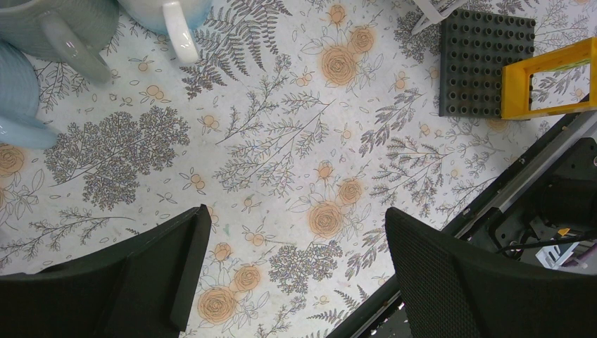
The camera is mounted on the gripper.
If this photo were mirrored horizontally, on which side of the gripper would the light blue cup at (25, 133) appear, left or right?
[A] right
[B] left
[A]
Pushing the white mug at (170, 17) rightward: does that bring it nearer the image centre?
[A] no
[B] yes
[B]
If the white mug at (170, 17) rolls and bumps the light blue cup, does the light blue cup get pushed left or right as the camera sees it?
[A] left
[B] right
[A]
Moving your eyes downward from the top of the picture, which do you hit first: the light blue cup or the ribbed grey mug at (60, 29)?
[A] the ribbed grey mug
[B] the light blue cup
[A]
